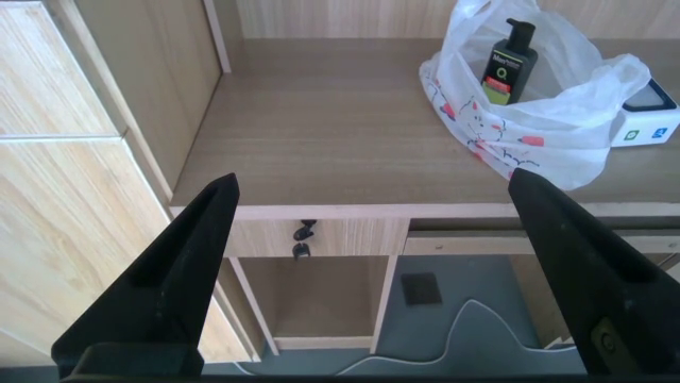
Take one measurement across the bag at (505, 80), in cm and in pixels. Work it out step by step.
True size ~ 26.3 cm
Opposite edges: (442, 45), (611, 139)
Size in pixels = sqrt((611 - 442)**2 + (139 - 45)**2) = 193 px
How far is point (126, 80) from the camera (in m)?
0.352
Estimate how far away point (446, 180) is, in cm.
48.1
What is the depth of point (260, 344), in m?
0.966
